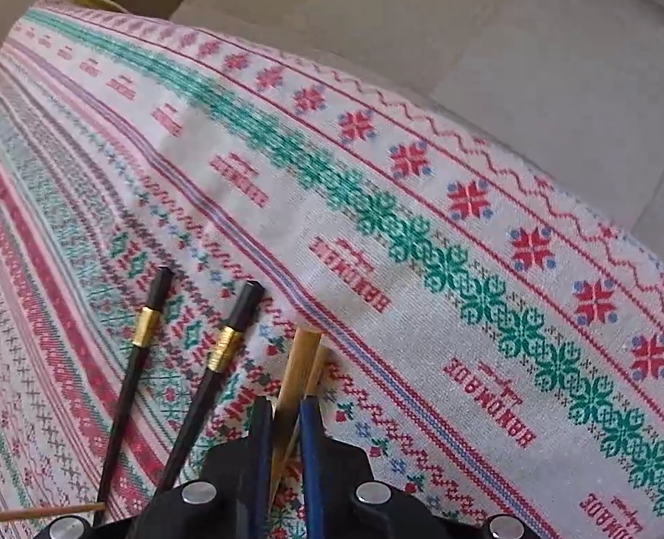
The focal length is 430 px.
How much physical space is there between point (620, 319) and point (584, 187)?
362 mm

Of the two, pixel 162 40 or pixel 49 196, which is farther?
pixel 49 196

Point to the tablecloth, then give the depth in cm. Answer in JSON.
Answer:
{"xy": [433, 237], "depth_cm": 14.5}

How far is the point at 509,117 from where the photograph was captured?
45.3cm

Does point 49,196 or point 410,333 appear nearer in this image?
point 410,333

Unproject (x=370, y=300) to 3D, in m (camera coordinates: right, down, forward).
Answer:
(0.013, 0.011, 0.150)

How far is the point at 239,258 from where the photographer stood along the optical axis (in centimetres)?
17.5

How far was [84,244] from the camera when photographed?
22.3cm

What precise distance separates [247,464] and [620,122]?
532 millimetres

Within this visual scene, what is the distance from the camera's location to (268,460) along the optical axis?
9.2cm

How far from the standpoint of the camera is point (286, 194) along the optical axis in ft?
0.564

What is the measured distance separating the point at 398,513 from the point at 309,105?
15.8 centimetres

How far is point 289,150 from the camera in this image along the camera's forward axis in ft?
0.574

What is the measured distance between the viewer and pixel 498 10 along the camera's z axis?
1.568ft

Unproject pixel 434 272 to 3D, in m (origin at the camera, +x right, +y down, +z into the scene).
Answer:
(0.035, 0.001, 0.143)

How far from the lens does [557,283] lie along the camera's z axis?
0.126 m

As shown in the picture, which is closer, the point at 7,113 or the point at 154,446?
the point at 154,446

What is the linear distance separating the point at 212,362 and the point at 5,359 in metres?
0.215
